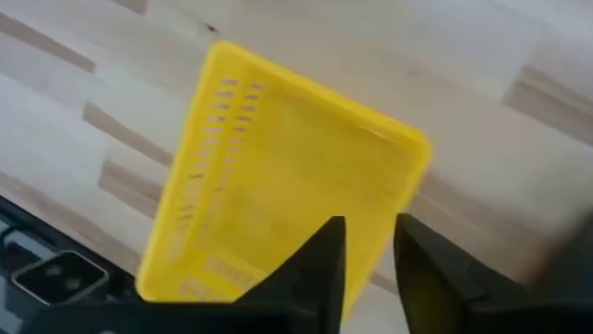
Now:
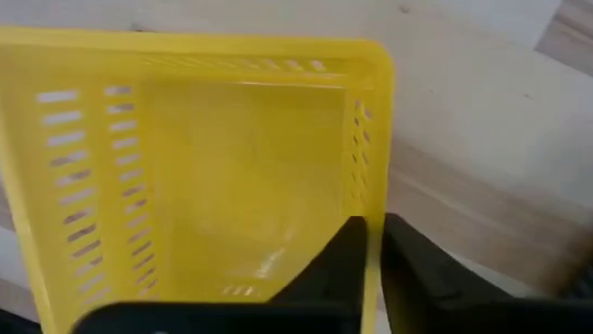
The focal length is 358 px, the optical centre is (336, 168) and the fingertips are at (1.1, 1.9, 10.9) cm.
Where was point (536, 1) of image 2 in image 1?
[501, 69]
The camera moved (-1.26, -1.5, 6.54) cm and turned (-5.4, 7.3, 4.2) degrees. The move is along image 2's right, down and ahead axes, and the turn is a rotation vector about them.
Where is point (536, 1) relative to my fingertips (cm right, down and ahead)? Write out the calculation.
Match in image 1: (501, 69)
Lens distortion: small
Corrected for the turn = (501, 69) rotated by (5.4, -7.3, -4.2) degrees = (444, 27)
Parallax in x = 444 - 536 = -92 px
Pixels from centre = 444 - 336 = 108 px
Depth = (focal length * move right - pixels from centre * move ahead) / parallax = (358 * (-1.26) - 108 * 6.54) / (-92) = (-451.08 - 706.32) / (-92) = -1157.4 / (-92) = 12.6 cm
Right of the camera = (x - centre x) * depth / focal length = (536 - 336) * 12.6 / 358 = 7.0 cm
Down from the camera = (y - centre y) * depth / focal length = (1 - 168) * 12.6 / 358 = -5.9 cm
From the fingertips = (right, down, depth) - fingertips = (7.0, -5.9, 12.6) - (1.1, 1.9, 10.9) = (5.9, -7.8, 1.7) cm
Would the fingertips close on that exact spot? no
